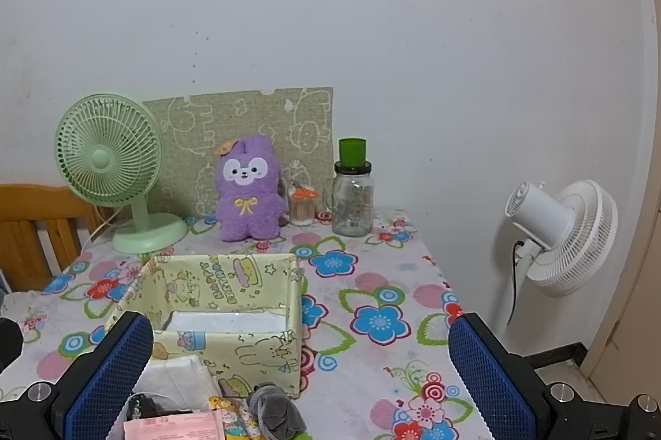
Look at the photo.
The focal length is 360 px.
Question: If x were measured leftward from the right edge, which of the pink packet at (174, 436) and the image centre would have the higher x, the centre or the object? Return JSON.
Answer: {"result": "the object"}

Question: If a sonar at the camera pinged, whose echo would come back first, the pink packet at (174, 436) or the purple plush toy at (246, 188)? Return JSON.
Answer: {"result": "the pink packet"}

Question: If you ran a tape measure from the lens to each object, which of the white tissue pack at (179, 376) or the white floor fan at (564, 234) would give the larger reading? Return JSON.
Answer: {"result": "the white floor fan"}

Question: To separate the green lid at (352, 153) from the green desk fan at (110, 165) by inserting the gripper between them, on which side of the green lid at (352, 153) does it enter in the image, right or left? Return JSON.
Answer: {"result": "left"}

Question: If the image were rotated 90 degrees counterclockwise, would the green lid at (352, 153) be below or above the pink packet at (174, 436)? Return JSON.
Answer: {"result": "above"}

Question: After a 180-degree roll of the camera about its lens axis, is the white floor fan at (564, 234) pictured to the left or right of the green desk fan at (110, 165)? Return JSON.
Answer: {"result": "left"}

